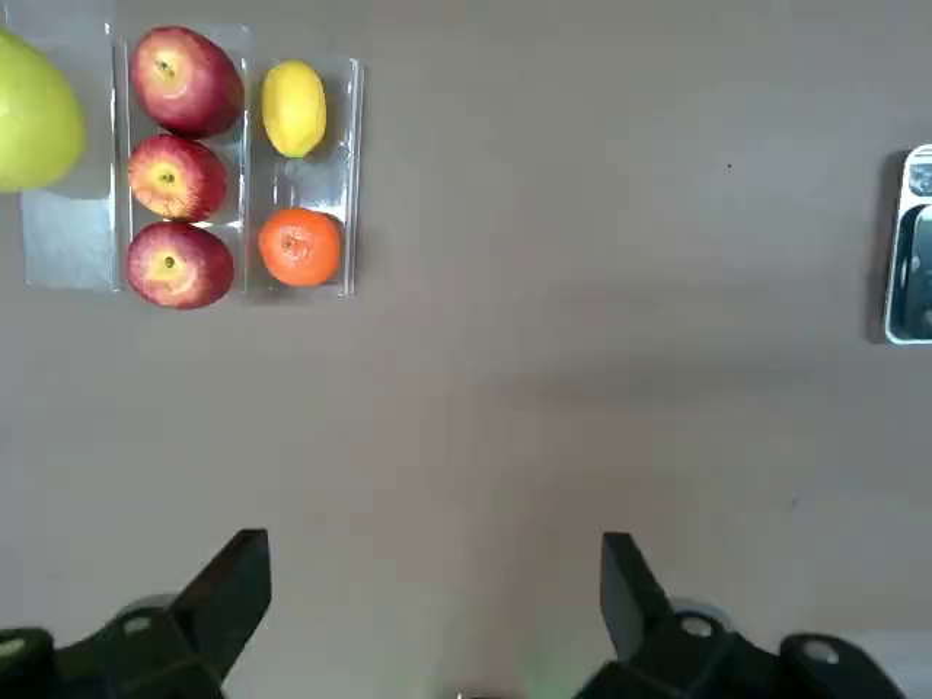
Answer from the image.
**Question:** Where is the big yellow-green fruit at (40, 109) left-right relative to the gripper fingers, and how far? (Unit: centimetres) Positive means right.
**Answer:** -29.3

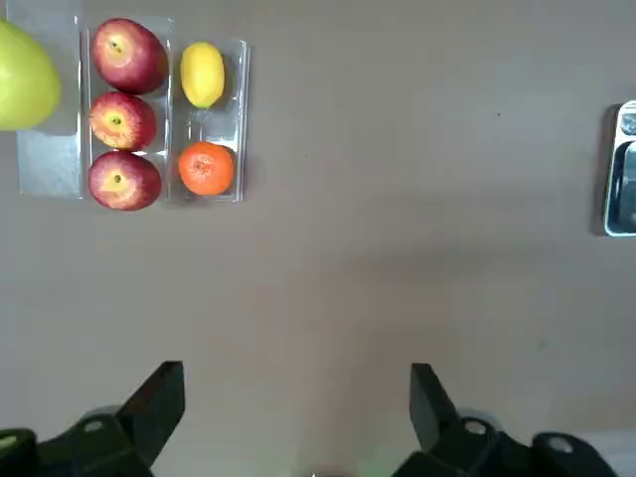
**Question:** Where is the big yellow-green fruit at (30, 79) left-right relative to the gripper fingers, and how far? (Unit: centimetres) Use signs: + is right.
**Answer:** -29.1

